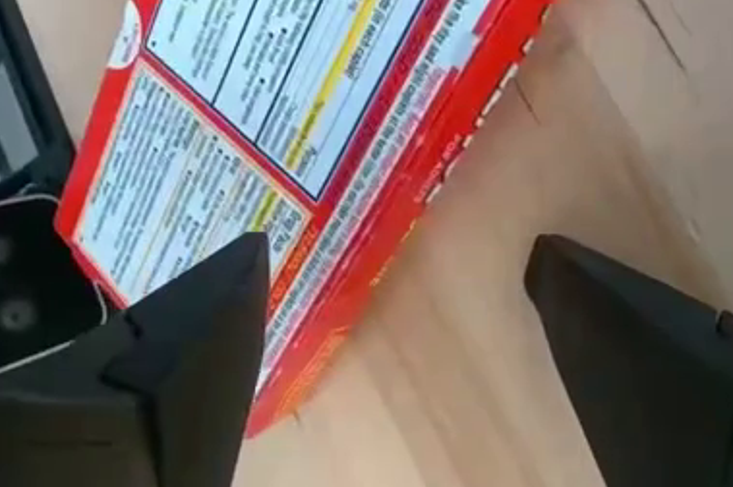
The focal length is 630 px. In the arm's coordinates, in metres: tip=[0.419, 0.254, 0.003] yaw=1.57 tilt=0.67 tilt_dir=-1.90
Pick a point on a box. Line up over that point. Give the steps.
Box: at (306, 68)
Going straight down, the gripper lands at: (462, 251)
Error right in the picture ~ -0.029 m
Error up in the picture ~ 0.035 m
Picture right, in the arm's axes = (cos(yaw), sin(yaw)) = (cos(1.57), sin(1.57)) = (0.001, 1.000)
Picture up, in the arm's axes = (-sin(yaw), cos(yaw)) = (-1.000, 0.001)
Move = error right * picture right + error up * picture up = -0.029 * (0.001, 1.000) + 0.035 * (-1.000, 0.001) = (-0.035, -0.029) m
New position = tip + move = (0.419, 0.254) + (-0.035, -0.029) = (0.384, 0.225) m
Distance to move = sqrt((-0.035)**2 + (-0.029)**2) = 0.045 m
Lined up already (within 0.02 m)? 0.045 >= 0.02, so no
